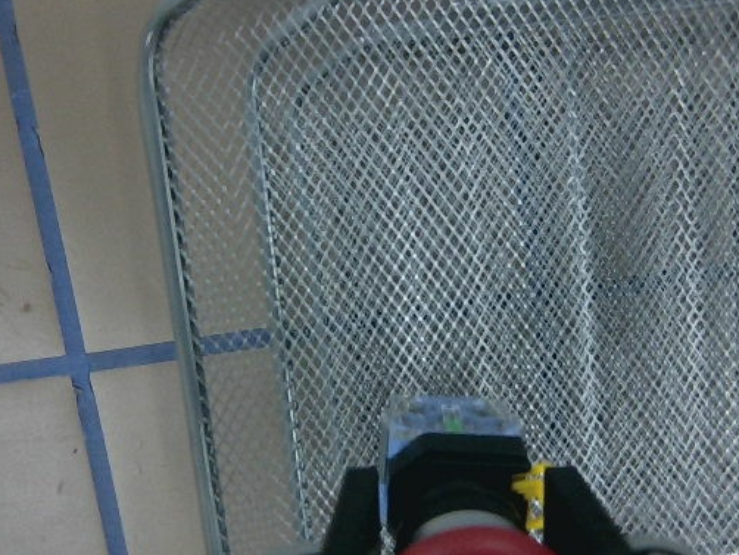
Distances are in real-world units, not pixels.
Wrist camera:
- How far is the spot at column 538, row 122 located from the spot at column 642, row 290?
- About 9.1 centimeters
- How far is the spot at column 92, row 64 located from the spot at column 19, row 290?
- About 11.8 centimeters
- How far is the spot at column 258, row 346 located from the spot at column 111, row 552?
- About 13.8 centimeters
